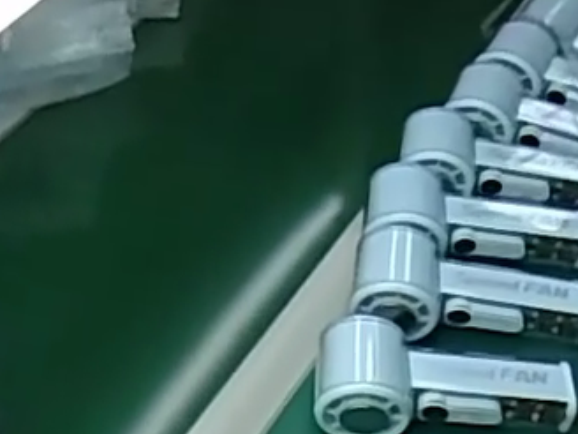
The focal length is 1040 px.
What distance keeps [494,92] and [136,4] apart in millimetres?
360

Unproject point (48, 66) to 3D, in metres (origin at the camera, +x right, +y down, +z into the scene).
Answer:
(-0.202, -0.126, 0.855)

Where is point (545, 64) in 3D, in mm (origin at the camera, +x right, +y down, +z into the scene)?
(207, -123, 840)

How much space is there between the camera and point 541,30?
2.798 feet

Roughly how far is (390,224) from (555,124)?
0.600 ft

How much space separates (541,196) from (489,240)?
63mm

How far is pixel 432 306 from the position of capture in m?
0.674

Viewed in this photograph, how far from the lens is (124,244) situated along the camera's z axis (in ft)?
3.548

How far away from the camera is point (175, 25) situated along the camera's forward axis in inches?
39.00

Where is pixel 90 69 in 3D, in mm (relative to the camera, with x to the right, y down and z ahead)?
(-170, -126, 877)

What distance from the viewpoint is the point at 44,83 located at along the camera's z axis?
2.834ft

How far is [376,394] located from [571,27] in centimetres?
40.1

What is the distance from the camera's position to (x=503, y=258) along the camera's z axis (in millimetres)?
730

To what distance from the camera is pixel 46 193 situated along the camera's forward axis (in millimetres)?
982

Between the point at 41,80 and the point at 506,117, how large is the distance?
382 millimetres

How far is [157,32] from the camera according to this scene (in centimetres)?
98.9

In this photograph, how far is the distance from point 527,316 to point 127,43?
15.92 inches

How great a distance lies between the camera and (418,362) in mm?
650
